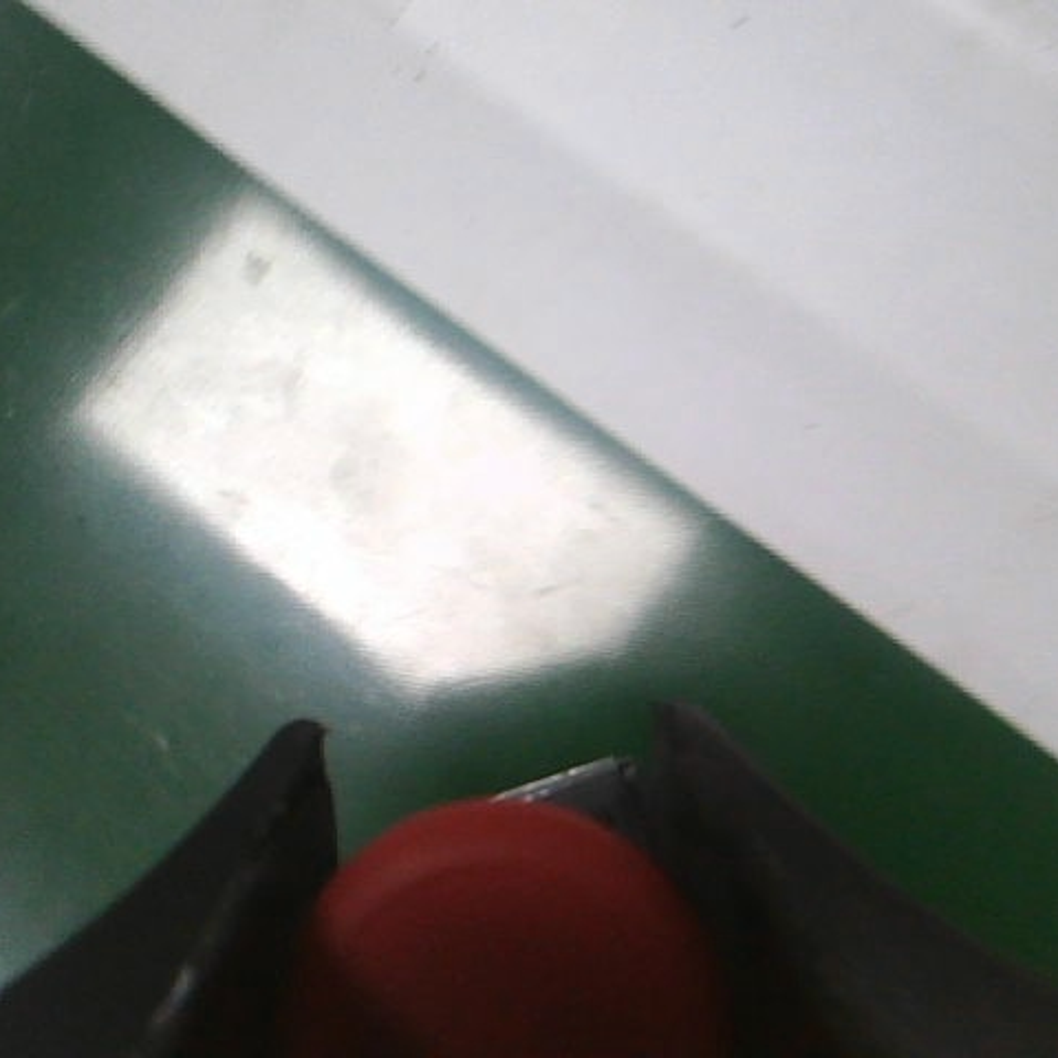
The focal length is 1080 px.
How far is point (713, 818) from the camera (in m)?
0.089
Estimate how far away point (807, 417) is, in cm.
28.2
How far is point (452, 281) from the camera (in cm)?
29.1
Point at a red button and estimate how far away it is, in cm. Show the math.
Location: (521, 929)
Edges: (309, 930), (702, 930)
Apparent span = 702 − 309 = 393 px
Actual span ≈ 3.3 cm
Distance from the camera = focal length × actual span / apparent span = 1080 × 3.3 / 393 = 9.1 cm
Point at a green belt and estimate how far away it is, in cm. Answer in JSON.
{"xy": [49, 664], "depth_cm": 20.5}
